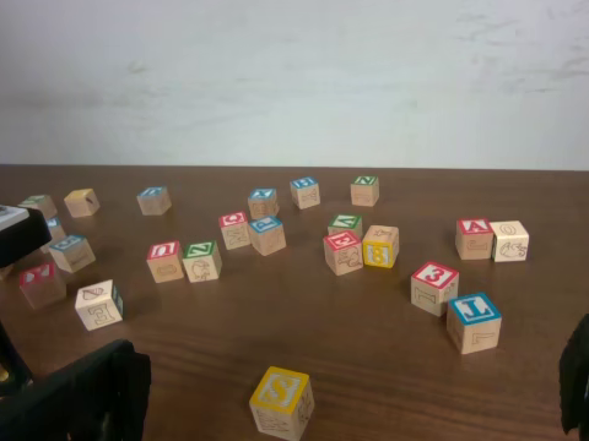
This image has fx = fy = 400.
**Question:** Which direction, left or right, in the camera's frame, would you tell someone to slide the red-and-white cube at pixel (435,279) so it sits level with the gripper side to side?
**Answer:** left

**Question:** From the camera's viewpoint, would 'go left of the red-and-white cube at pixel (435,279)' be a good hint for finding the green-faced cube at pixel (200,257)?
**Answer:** yes

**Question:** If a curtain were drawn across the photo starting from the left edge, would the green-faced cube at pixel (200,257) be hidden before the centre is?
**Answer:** yes

